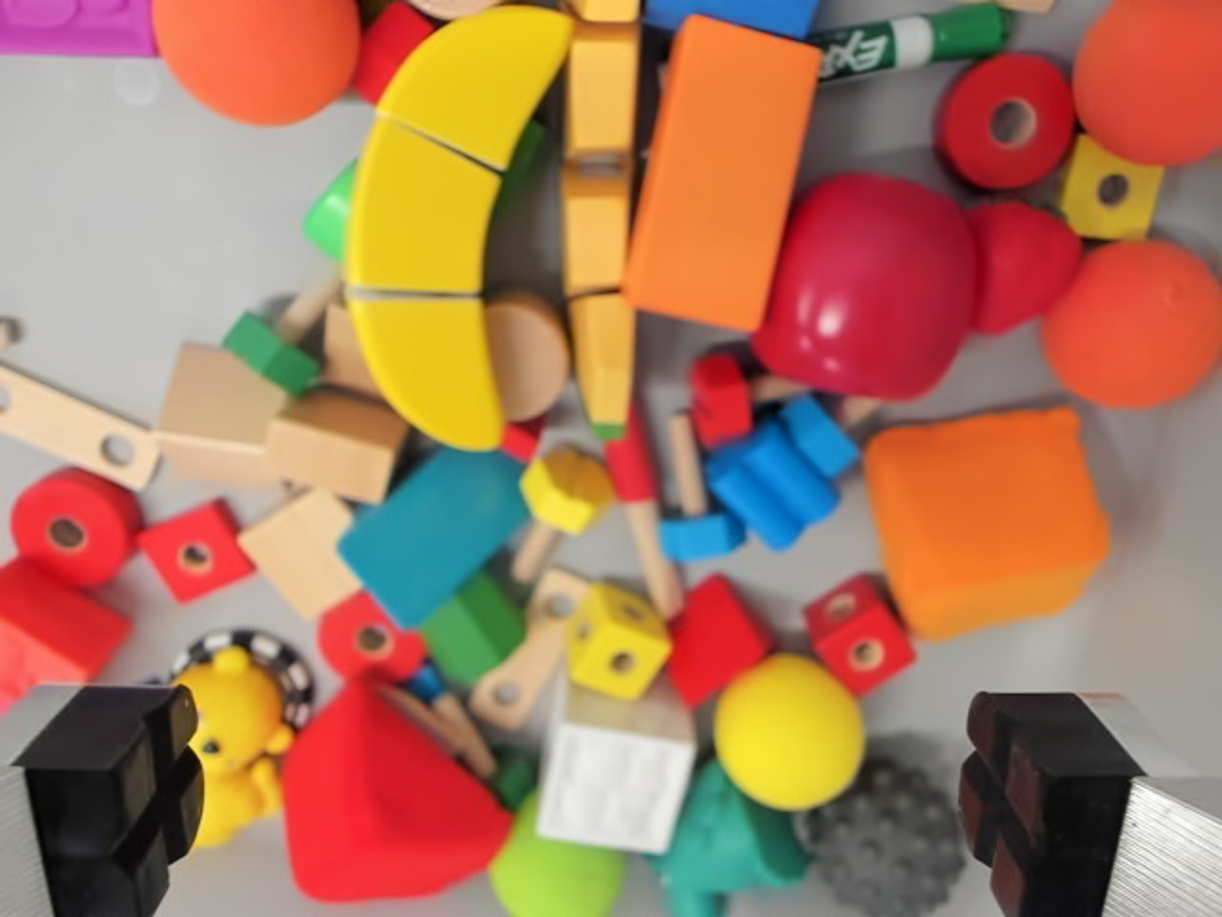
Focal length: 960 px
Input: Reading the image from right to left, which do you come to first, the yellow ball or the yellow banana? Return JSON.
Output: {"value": "the yellow ball"}
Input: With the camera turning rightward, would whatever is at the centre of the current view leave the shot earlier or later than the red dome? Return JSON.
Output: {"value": "earlier"}
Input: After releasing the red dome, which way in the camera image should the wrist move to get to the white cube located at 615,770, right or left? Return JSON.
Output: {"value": "left"}
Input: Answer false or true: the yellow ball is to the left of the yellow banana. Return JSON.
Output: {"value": "false"}
